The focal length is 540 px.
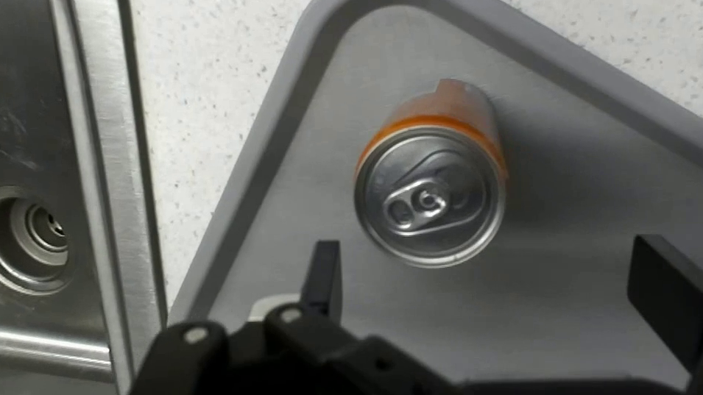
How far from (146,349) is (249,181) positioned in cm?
15.1

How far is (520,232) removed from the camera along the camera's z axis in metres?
0.280

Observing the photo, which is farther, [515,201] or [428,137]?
[515,201]

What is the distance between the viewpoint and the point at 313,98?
278 mm

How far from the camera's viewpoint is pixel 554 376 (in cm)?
30.5

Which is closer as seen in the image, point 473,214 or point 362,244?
point 473,214

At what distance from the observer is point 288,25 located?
0.897ft

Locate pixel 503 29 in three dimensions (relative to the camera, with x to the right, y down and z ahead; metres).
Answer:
(0.068, -0.076, 0.239)

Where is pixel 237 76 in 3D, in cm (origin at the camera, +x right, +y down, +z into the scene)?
(-5.9, -6.4, 28.7)

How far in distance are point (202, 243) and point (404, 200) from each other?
0.169 meters

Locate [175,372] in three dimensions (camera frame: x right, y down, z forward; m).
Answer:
(-0.031, 0.031, 0.099)

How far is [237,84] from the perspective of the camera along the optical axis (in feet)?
0.948

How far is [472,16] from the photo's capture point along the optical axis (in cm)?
24.1

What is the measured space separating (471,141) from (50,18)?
246 mm

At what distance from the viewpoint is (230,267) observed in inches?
12.50

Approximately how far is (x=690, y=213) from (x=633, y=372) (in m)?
0.098

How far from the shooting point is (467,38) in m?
0.254

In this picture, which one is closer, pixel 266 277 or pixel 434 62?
pixel 434 62

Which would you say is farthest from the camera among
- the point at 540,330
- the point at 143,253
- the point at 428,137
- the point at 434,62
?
the point at 143,253

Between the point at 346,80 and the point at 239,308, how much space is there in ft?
0.504

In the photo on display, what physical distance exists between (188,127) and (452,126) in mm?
178

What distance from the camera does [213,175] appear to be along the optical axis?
0.311 m

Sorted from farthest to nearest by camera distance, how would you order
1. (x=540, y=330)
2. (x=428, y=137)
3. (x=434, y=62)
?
(x=540, y=330) → (x=434, y=62) → (x=428, y=137)
